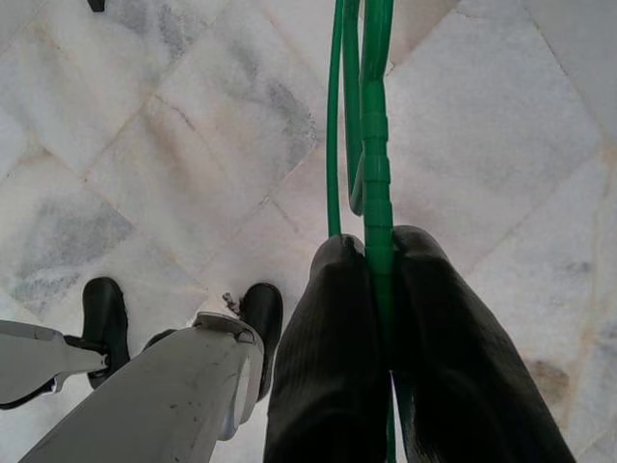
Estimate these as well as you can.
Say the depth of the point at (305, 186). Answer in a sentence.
I'd say 25.9 in.
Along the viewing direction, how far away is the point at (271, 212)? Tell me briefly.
Maybe 26.1 in.
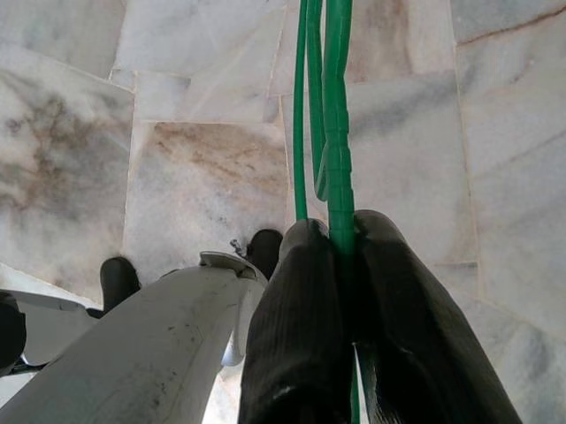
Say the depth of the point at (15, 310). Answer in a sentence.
I'd say 14.1 in.
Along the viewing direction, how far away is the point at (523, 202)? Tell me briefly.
Maybe 24.9 in.
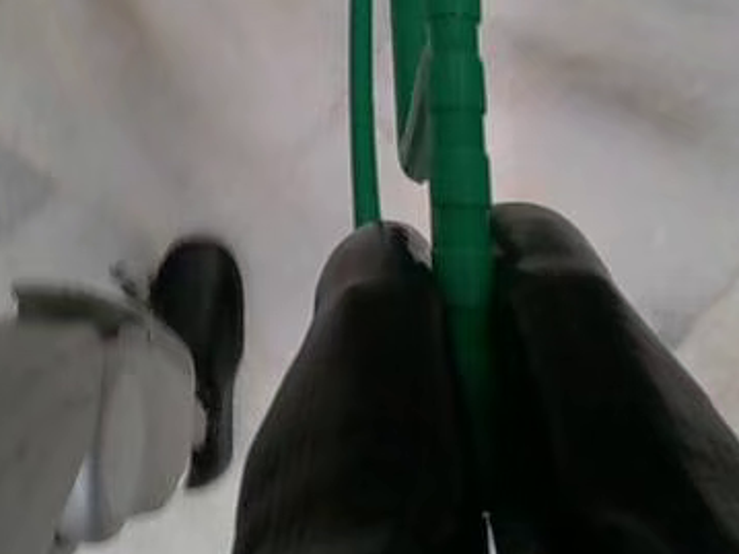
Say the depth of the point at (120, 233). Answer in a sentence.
I'd say 25.9 in.
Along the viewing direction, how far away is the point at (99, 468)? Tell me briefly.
Maybe 11.5 in.
